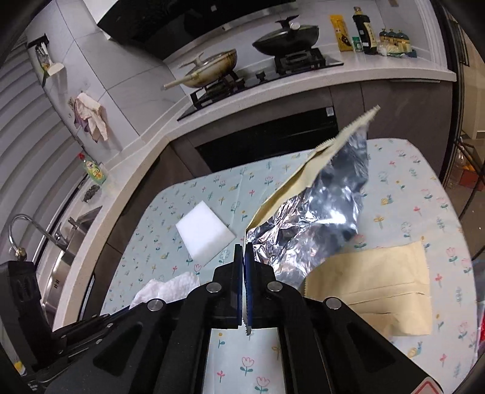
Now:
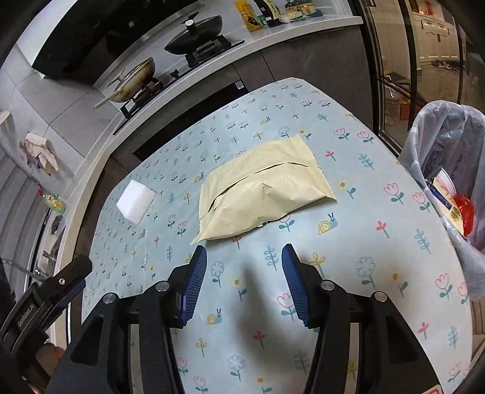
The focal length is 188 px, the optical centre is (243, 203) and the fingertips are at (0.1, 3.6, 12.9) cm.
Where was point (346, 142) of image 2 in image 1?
[453, 268]
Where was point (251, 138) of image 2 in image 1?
[371, 219]
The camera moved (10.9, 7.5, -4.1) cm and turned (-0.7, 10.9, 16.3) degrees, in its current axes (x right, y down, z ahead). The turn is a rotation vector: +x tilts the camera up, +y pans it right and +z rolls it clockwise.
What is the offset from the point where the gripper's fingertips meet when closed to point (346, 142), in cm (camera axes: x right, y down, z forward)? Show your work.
Match in image 1: (453, 268)
Lens distortion: too large to triangulate
Depth by eye ≈ 18.2 cm
Right of the camera ≈ 11.6 cm
Down from the camera ≈ -6.9 cm
Offset = (right, down, depth) − fingertips = (11.6, -6.9, 18.2) − (0.1, 3.6, 12.9) = (11.5, -10.5, 5.3) cm
Between the fingers? no
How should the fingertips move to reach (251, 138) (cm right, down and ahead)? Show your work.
Match in image 1: (371, 219)
Lens distortion: too large to triangulate
Depth by eye ≈ 26.4 cm
Right of the camera ≈ 1.2 cm
Down from the camera ≈ -9.7 cm
Offset = (right, down, depth) − fingertips = (1.2, -9.7, 26.4) − (0.1, 3.6, 12.9) = (1.1, -13.3, 13.5) cm
Between the fingers? no
